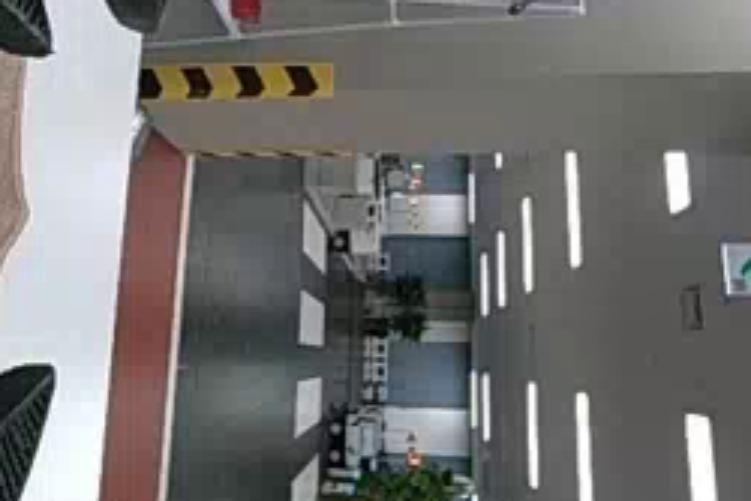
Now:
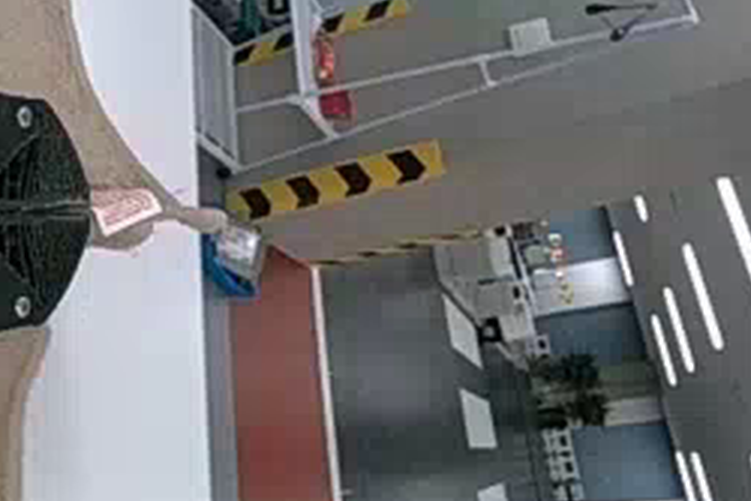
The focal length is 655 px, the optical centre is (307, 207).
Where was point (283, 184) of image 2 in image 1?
[178, 71]
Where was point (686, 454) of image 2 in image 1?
[479, 374]
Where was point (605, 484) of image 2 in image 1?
[407, 389]
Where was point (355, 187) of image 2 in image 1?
[248, 90]
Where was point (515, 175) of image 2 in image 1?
[396, 111]
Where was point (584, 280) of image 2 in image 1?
[433, 211]
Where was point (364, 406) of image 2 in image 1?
[212, 292]
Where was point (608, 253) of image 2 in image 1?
[460, 191]
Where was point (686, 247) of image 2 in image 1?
[526, 200]
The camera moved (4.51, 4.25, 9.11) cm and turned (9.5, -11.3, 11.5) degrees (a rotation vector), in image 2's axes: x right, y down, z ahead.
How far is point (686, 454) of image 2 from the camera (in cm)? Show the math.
Same point in image 1: (479, 374)
Lens distortion: small
Without the rotation = (479, 374) rotated by (-9.5, 11.3, -11.5) degrees = (688, 457)
Disparity in y = 457 - 454 = 3 px, too small to triangulate
Depth by eye ~ 1023.5 cm
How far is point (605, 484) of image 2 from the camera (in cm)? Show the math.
Same point in image 1: (407, 389)
Lens distortion: small
Without the rotation = (407, 389) rotated by (-9.5, 11.3, -11.5) degrees = (607, 486)
Disparity in x = 607 - 605 = 2 px, too small to triangulate
Depth by eye ~ 1207.9 cm
